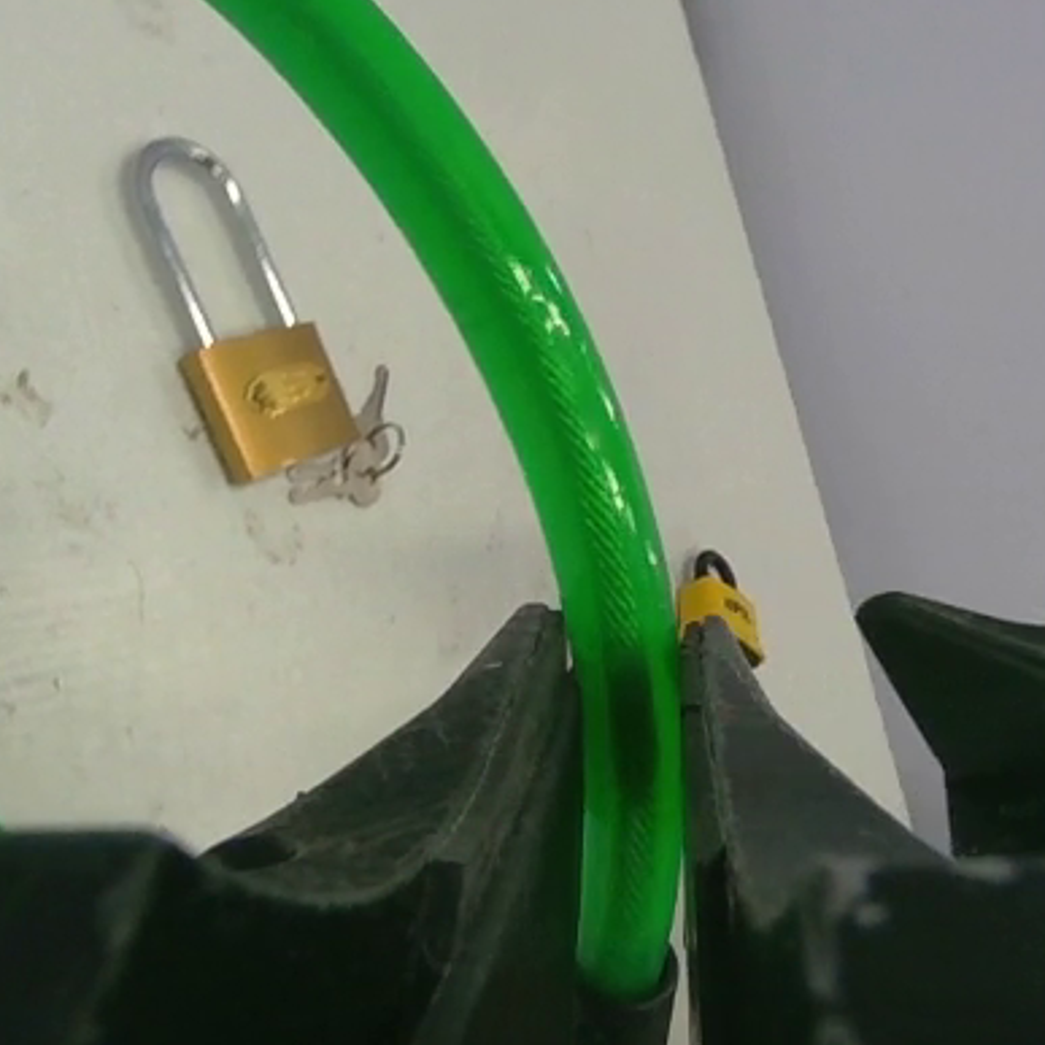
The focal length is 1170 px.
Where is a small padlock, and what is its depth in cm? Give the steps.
Pixel: (265, 390)
Edge pixels: (159, 139), (296, 462)
Size in the image = √((296 - 159)² + (462 - 139)²) = 351 px
Physical size ≈ 11.6 cm
Depth = focal length × physical size / size in the image = 1170 × 11.6 / 351 = 38.7 cm
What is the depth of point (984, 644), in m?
0.306
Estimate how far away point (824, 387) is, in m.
0.881
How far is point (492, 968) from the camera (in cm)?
7.2
